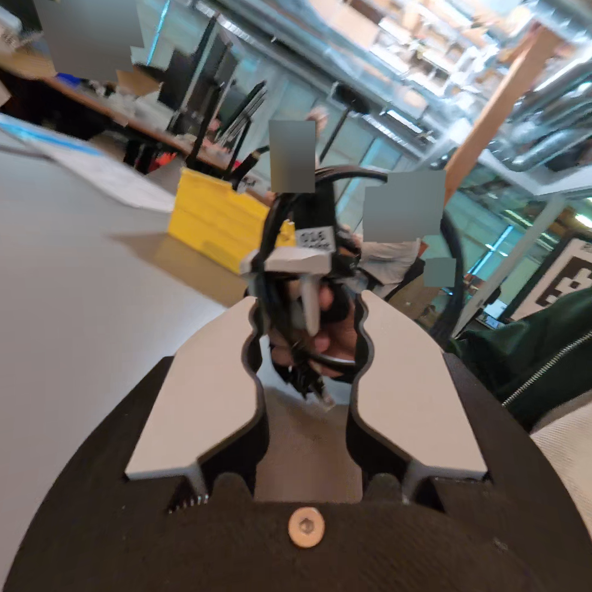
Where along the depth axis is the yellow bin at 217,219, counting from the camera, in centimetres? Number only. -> 49.2
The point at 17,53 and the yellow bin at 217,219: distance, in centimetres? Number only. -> 24.6
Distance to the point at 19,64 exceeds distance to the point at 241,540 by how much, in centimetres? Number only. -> 28.4
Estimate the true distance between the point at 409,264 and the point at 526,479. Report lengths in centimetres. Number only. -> 224.5
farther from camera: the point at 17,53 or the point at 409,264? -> point at 409,264
